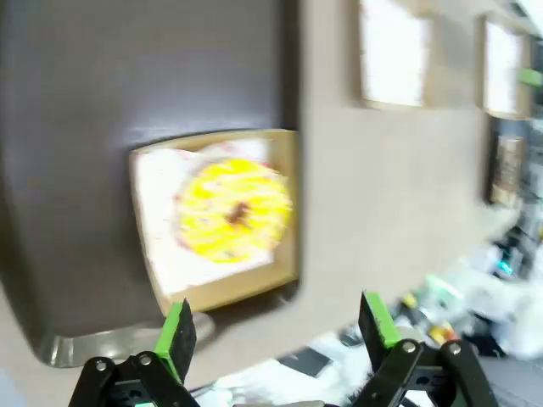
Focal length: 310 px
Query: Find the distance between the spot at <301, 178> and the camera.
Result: ~316 millimeters
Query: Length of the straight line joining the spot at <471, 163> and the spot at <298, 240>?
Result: ~415 millimeters
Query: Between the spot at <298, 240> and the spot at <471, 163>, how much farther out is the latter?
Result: ~191 millimeters
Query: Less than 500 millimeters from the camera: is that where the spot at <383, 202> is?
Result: yes
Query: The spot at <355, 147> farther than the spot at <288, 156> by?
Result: ~75 millimeters
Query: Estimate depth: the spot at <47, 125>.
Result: ~191 millimeters
